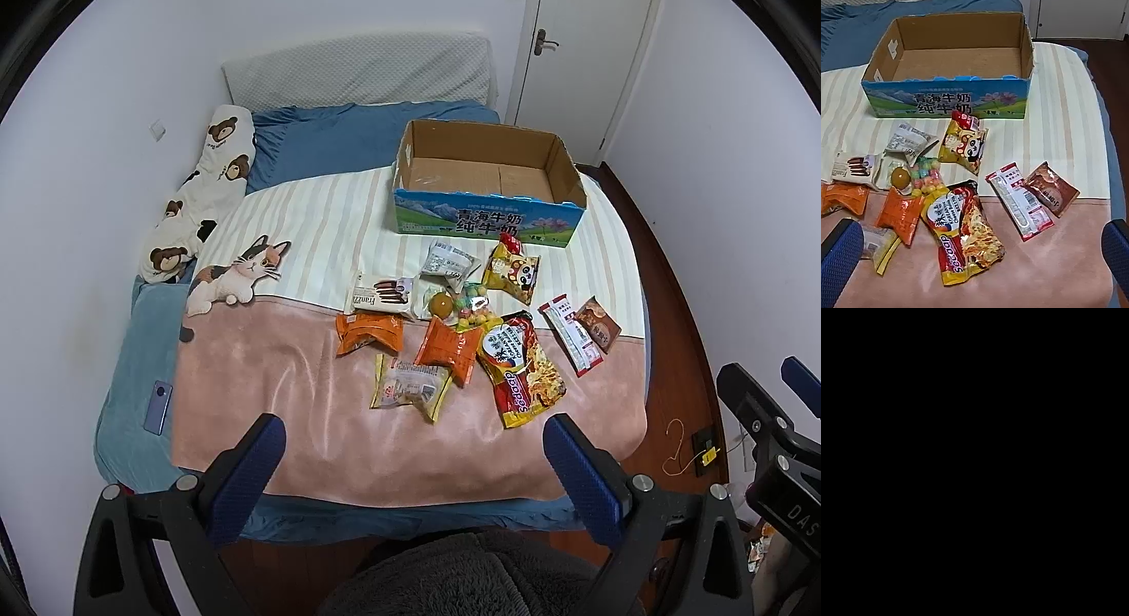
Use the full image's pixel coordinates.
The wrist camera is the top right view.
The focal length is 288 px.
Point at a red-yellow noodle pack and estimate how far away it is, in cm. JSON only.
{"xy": [964, 232], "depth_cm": 43.6}
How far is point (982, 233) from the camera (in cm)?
43.7
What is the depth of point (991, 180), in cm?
50.1
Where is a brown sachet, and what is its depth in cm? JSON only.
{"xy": [1050, 188], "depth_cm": 49.4}
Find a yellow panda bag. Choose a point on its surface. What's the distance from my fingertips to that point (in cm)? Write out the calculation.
Where the fingertips would meet: pixel (981, 216), depth ≈ 12.9 cm
Yellow panda bag: pixel (964, 144), depth ≈ 52.6 cm
Forward = object depth − fingertip depth = 52.6 − 12.9 = 39.7 cm
Right of the fingertips ≈ -2.9 cm
Down from the fingertips ≈ -2.3 cm
Total distance = √(forward² + right² + down²) = √(39.7² + (-2.9)² + (-2.3)²) = 39.9 cm
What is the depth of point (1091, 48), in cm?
207.6
